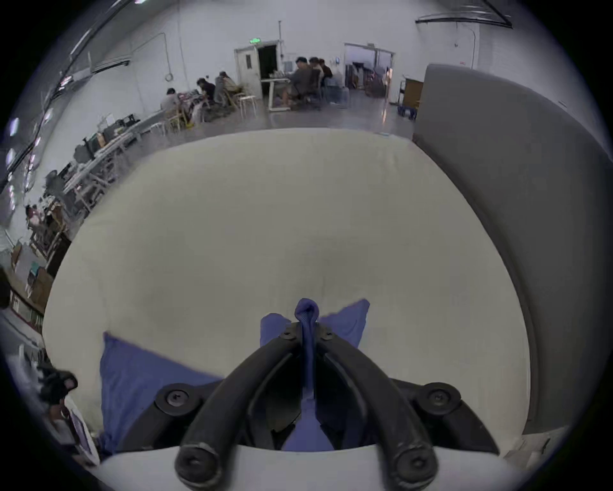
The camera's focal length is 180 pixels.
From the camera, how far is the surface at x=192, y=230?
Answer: Approximately 42.1 centimetres
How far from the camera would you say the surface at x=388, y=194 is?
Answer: Approximately 49.8 centimetres
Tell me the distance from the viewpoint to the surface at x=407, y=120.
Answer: Approximately 335.0 centimetres
